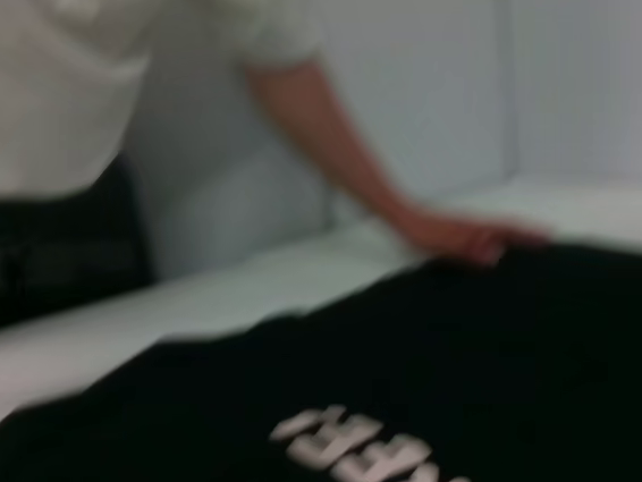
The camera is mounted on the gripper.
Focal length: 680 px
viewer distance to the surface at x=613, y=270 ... 27.2 in
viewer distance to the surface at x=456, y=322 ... 23.7 in
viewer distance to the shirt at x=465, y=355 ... 21.1 in
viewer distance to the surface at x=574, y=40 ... 41.7 in
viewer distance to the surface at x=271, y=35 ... 26.1 in
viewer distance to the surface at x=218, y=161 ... 35.9 in
